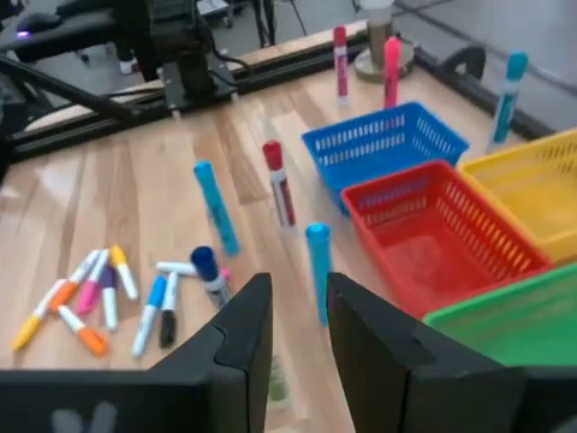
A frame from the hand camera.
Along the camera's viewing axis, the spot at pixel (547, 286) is 11.9 in out.
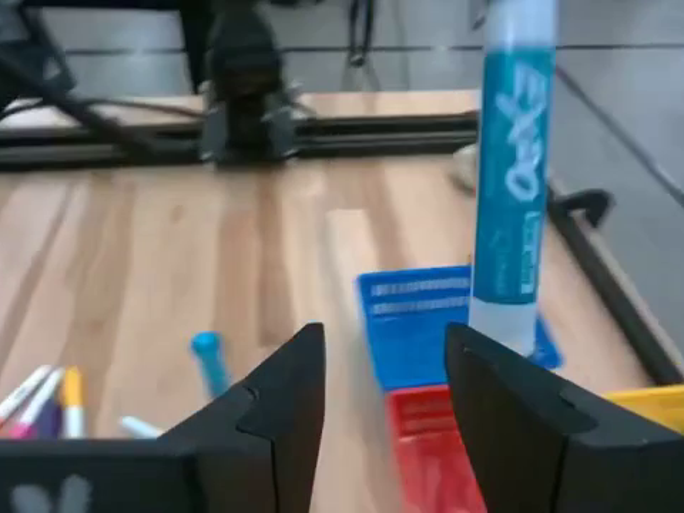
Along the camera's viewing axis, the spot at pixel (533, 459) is 2.6 in out.
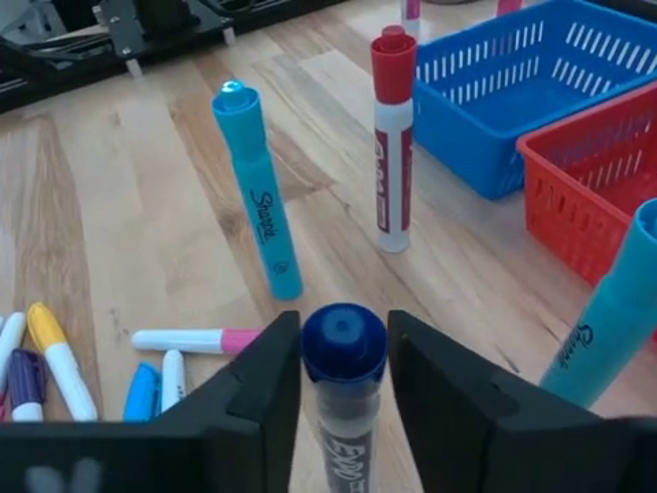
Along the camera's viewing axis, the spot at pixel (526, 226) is 10.0 in out.
